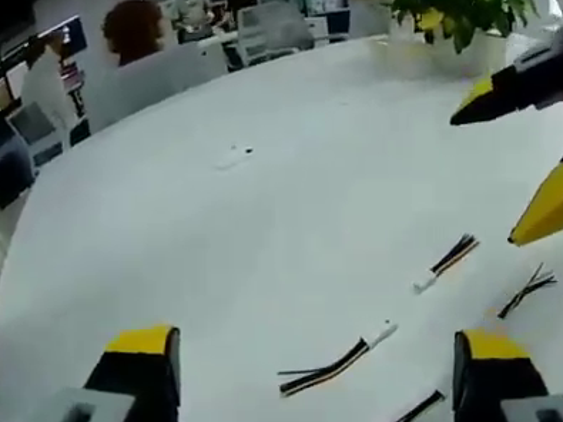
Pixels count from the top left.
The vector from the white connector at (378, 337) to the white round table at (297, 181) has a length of 22.1 centimeters.
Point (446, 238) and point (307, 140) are 26.7 centimeters apart.
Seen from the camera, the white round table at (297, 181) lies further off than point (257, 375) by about 17.4 centimeters.
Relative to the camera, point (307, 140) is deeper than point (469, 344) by 36.6 centimeters.
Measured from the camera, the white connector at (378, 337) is 19.8 centimeters away.
